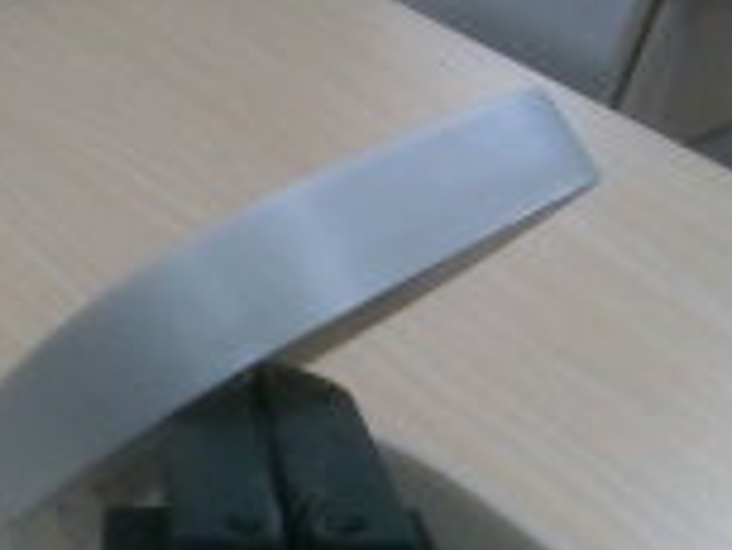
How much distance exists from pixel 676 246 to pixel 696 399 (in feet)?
0.334

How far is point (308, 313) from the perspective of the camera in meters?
0.092

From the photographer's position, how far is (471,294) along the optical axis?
40.3 centimetres

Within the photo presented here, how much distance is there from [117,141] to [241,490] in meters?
0.377

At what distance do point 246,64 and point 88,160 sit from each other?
13.0 centimetres

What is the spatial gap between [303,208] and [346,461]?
0.023 metres

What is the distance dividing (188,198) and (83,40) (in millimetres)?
148

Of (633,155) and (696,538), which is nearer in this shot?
(696,538)

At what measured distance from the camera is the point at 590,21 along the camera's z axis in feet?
7.425

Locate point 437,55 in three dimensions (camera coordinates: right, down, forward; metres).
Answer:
(0.034, -0.114, 0.578)

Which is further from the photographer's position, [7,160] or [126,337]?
[7,160]

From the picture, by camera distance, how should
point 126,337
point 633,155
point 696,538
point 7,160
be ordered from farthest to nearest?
1. point 633,155
2. point 7,160
3. point 696,538
4. point 126,337

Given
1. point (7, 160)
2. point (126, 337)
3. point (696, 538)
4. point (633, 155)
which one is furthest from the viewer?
point (633, 155)

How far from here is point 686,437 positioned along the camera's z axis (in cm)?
36.1

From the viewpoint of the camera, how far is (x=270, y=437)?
9.3cm

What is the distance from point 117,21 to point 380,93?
0.141 meters

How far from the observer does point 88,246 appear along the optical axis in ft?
1.231

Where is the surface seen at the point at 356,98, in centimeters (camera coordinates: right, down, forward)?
(-0.7, -8.4, 51.7)

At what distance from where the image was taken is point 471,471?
0.324 metres

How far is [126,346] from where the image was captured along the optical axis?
9.3 centimetres

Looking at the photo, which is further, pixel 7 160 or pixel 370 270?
pixel 7 160

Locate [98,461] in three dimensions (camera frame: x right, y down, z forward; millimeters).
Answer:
(-26, 18, 96)

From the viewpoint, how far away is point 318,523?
77mm
